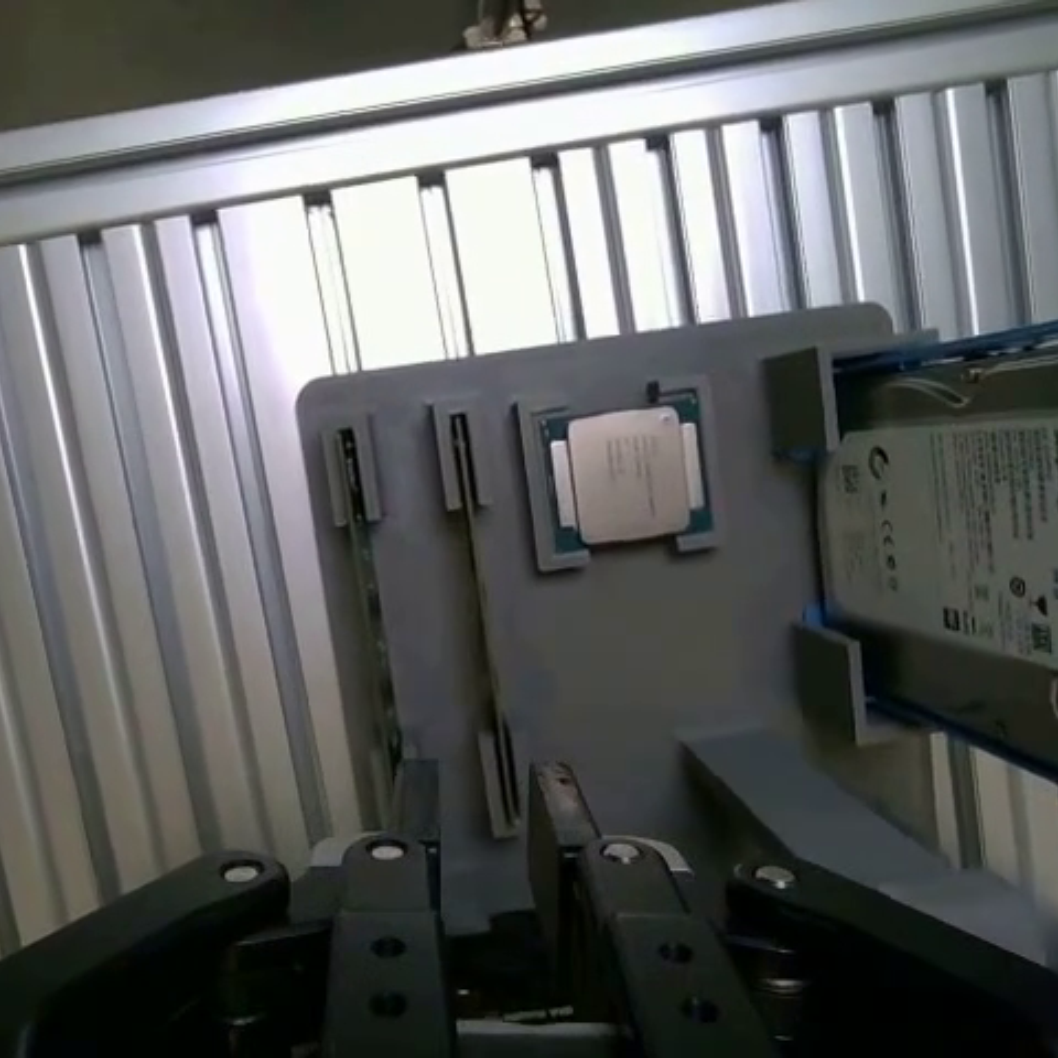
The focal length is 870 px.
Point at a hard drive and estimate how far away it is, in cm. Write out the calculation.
Position in the image: (970, 563)
Edge pixels: (968, 342), (968, 735)
Apparent span = 735 - 342 = 393 px
Real span ~ 10.5 cm
Depth = focal length * real span / apparent span = 870 * 10.5 / 393 = 23.2 cm
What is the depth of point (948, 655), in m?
0.24
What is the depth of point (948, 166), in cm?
30.6
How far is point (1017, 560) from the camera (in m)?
0.21
